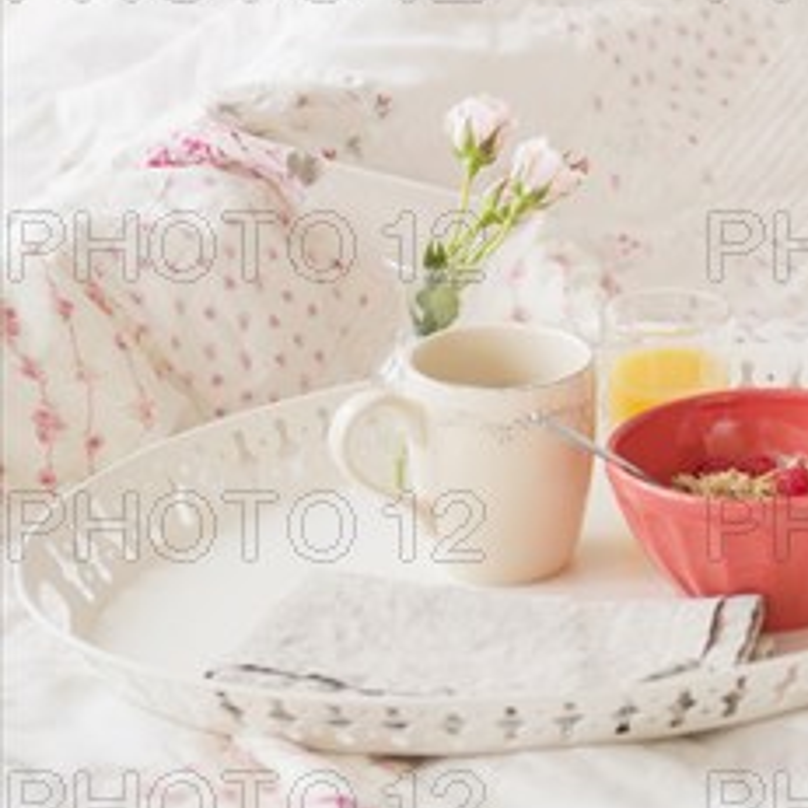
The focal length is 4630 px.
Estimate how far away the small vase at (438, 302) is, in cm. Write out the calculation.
Edge pixels: (447, 268), (421, 338)
Real span across the view ≈ 3.5 cm
Apparent span = √((447 − 421)² + (338 − 268)²) = 75 px
Distance from the camera = focal length × real span / apparent span = 4630 × 3.5 / 75 = 216.1 cm
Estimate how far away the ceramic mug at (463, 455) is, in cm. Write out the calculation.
Edge pixels: (326, 437), (596, 437)
Real span across the view ≈ 12.4 cm
Apparent span = 596 − 326 = 270 px
Distance from the camera = focal length × real span / apparent span = 4630 × 12.4 / 270 = 212.6 cm
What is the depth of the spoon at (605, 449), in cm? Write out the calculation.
Edge pixels: (539, 416), (661, 485)
Real span across the view ≈ 6.4 cm
Apparent span = √((661 − 539)² + (485 − 416)²) = 140 px
Distance from the camera = focal length × real span / apparent span = 4630 × 6.4 / 140 = 211.7 cm
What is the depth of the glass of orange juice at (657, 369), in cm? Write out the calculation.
Edge pixels: (632, 288), (632, 417)
Real span across the view ≈ 6.4 cm
Apparent span = 417 − 288 = 129 px
Distance from the camera = focal length × real span / apparent span = 4630 × 6.4 / 129 = 229.7 cm
